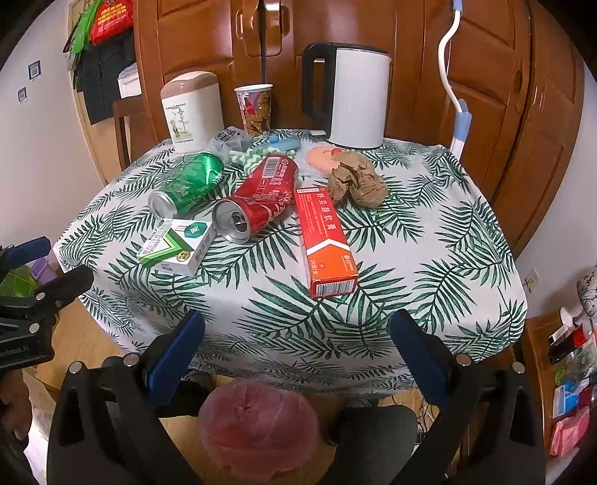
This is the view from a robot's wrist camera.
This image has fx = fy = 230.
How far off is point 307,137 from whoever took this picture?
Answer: Roughly 493 millimeters.
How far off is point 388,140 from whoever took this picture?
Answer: Roughly 500 millimeters.
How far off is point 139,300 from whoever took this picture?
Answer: Roughly 265 millimeters.
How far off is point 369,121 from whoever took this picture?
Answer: Roughly 399 millimeters.
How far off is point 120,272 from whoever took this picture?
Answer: Roughly 232 millimeters.
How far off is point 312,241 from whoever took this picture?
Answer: Roughly 215 millimeters.
